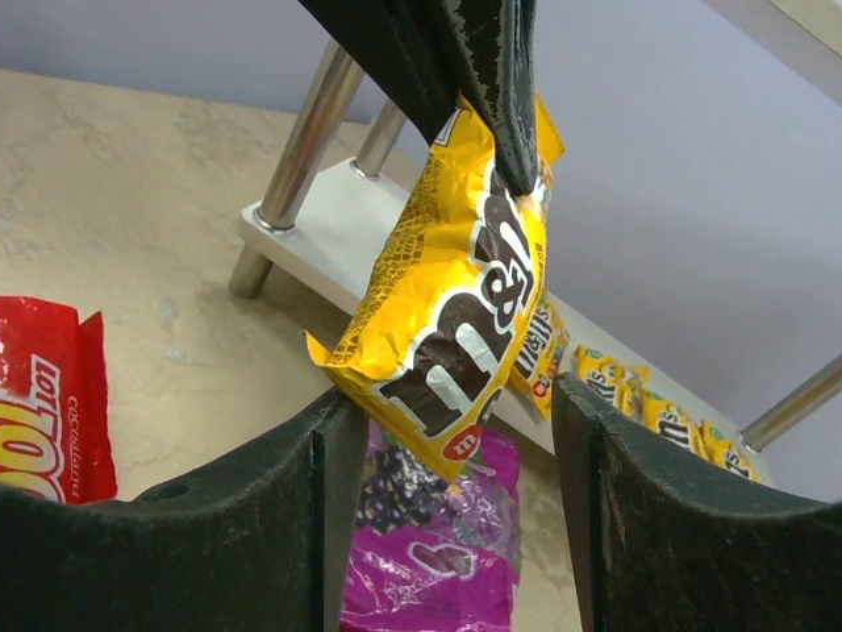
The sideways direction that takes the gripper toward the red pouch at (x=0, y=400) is left.
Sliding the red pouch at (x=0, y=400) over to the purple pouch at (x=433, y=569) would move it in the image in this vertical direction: down.
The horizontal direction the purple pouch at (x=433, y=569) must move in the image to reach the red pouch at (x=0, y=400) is left.
